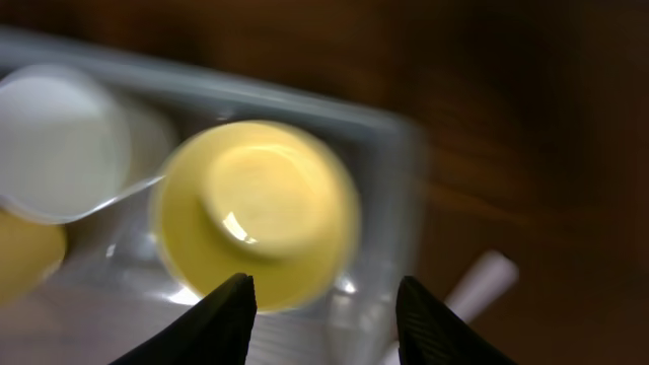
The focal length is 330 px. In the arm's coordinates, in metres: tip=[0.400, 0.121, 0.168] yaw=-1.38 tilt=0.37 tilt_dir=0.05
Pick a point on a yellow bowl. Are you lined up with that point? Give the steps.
Yellow bowl: at (204, 254)
Spot straight below the gripper: (311, 214)
Error right in the picture ≈ -0.078 m
Error up in the picture ≈ -0.028 m
Picture right, in the arm's axes = (cos(yaw), sin(yaw)) = (cos(-1.38), sin(-1.38)) = (0.190, -0.982)
Picture up, in the arm's axes = (-sin(yaw), cos(yaw)) = (0.982, 0.190)
Move = error right · picture right + error up · picture up = -0.078 · (0.190, -0.982) + (-0.028) · (0.982, 0.190) = (-0.042, 0.071) m
New position = tip + move = (0.400, 0.121) + (-0.042, 0.071) = (0.358, 0.192) m
Distance to move = √((-0.042)² + 0.071²) = 0.082 m
Lined up (within 0.02 m)? 0.082 ≥ 0.02, so no
